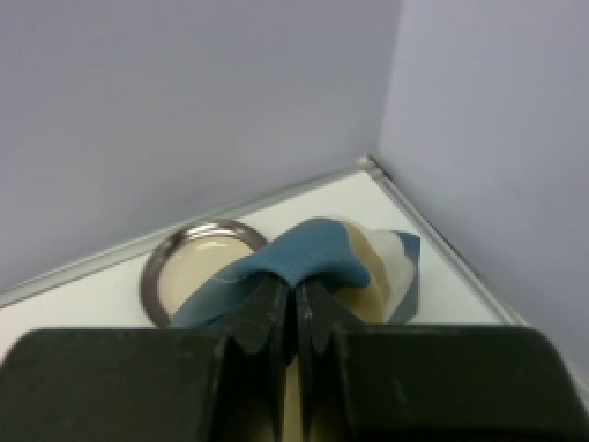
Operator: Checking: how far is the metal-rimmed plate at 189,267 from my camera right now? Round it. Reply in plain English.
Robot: The metal-rimmed plate at 189,267 sits about 64 centimetres away.
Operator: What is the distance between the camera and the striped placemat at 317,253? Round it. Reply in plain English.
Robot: Around 13 centimetres.
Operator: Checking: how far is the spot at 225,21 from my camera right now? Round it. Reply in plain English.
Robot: The spot at 225,21 sits about 47 centimetres away.
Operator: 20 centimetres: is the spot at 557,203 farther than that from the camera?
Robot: yes
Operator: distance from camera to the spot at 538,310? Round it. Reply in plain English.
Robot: Maybe 55 centimetres.
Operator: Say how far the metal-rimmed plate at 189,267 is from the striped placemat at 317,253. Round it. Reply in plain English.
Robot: Best guess: 55 centimetres.
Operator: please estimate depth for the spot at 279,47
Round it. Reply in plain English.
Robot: Its depth is about 53 centimetres.
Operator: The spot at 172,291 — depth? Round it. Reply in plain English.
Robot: Its depth is about 61 centimetres.
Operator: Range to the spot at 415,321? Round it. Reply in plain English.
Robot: 56 centimetres or so.
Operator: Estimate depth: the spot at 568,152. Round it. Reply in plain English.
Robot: I'd say 42 centimetres.
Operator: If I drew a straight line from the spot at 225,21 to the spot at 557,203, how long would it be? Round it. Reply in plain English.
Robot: They're about 49 centimetres apart.
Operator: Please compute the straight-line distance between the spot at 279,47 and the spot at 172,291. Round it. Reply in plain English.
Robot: roughly 42 centimetres
